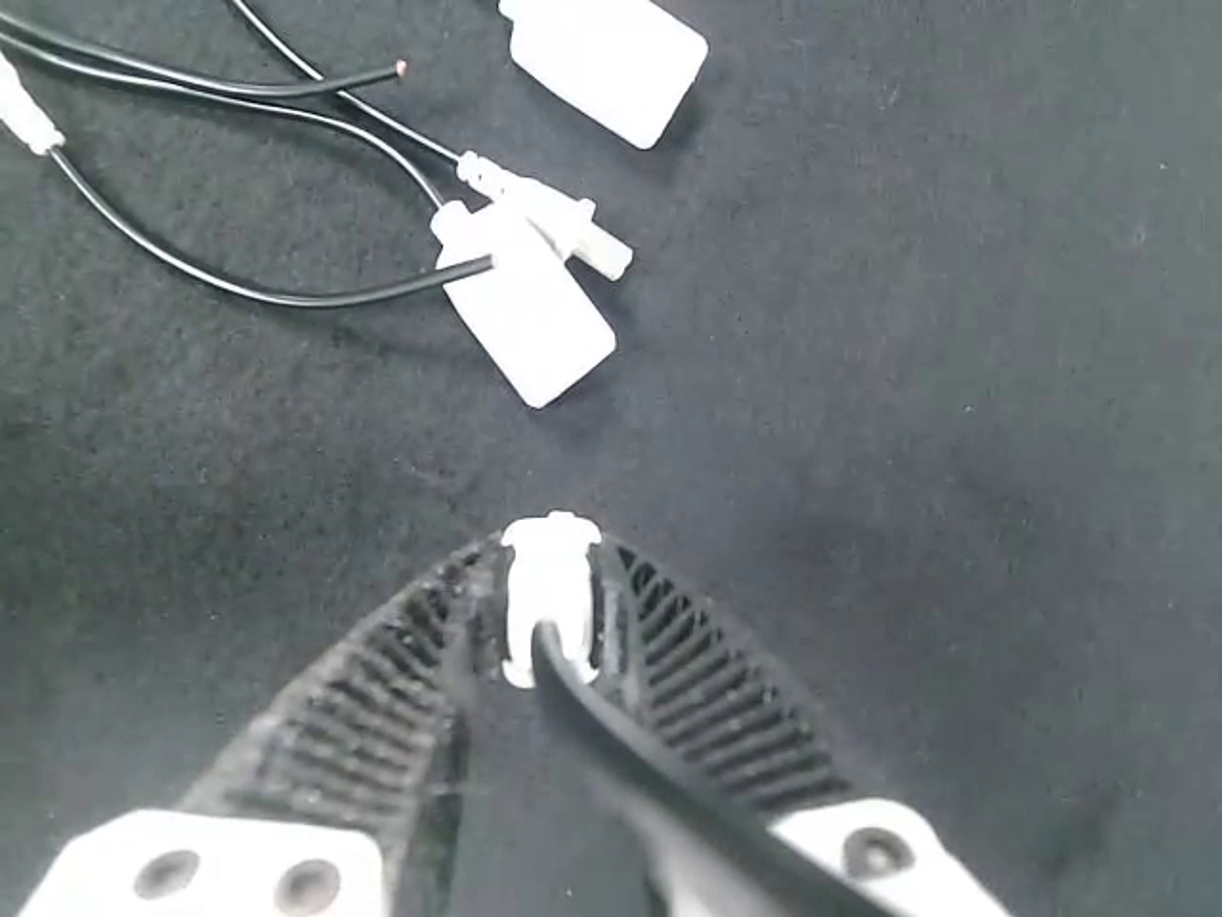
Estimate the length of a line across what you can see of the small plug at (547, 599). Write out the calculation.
Physical span ≈ 1.2 cm
Edge pixels: (507, 600), (593, 599)
Span in the image = sqrt((593 - 507)^2 + (600 - 599)^2) = 86 px
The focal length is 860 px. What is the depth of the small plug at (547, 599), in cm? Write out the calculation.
Distance from the camera = focal length * physical span / span in the image = 860 * 1.2 / 86 = 12.0 cm
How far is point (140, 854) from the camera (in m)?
0.072
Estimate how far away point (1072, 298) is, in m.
0.283
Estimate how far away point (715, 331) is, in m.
0.256
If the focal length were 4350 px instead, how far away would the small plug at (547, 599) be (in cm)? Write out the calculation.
Distance from the camera = focal length * physical span / span in the image = 4350 * 1.2 / 86 = 60.7 cm
